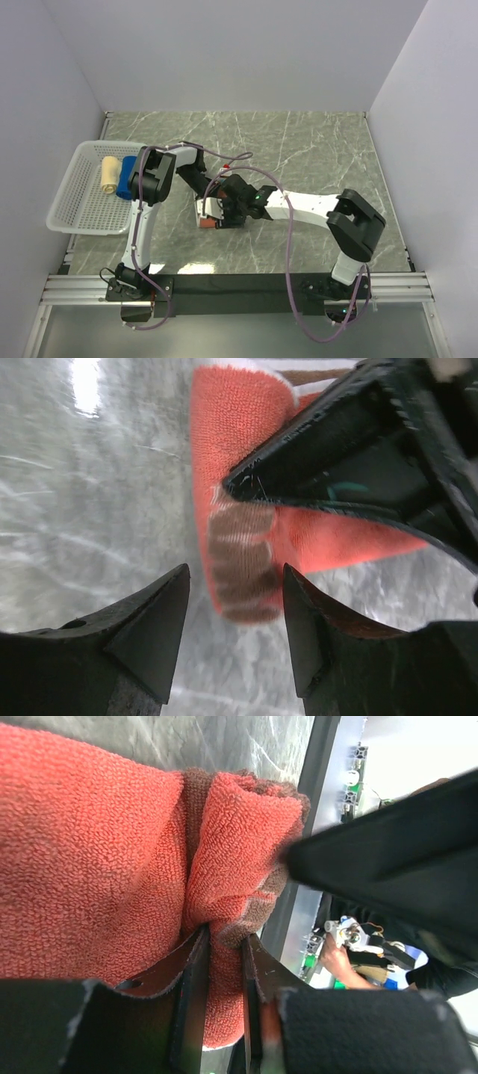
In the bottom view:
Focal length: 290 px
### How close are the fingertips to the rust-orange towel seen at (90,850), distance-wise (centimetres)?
roughly 8.1 centimeters

